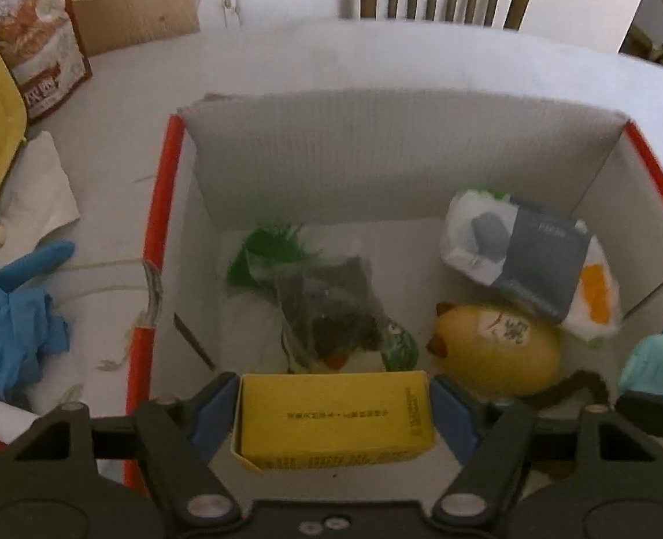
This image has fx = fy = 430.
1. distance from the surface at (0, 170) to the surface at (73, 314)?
170 millimeters
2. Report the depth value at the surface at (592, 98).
393 millimeters
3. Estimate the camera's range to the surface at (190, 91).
375 millimeters
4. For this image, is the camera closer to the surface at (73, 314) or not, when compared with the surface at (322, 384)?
Nope
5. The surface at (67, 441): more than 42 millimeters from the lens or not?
Yep
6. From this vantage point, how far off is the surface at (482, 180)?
265 millimeters
